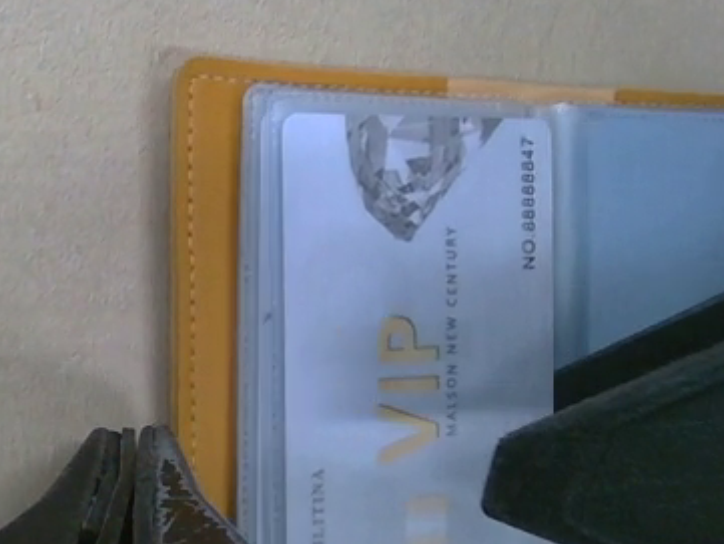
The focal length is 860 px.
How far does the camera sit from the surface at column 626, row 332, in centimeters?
The camera is 19.3cm from the surface at column 626, row 332.
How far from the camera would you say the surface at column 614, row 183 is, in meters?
Approximately 0.191m.
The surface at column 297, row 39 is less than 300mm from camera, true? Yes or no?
yes
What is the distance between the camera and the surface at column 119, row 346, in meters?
The depth is 0.147m.
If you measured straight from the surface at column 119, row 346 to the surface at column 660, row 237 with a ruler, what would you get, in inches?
Best guess: 4.6in.
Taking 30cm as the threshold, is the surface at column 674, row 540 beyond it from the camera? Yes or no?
no
